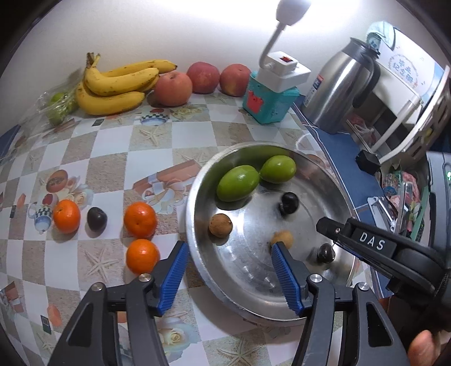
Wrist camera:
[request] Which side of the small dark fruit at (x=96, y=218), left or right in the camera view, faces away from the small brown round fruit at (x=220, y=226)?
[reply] left
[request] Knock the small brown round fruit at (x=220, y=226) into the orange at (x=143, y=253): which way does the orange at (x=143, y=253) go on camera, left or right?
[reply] left
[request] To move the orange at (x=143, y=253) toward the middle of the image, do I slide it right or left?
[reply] right
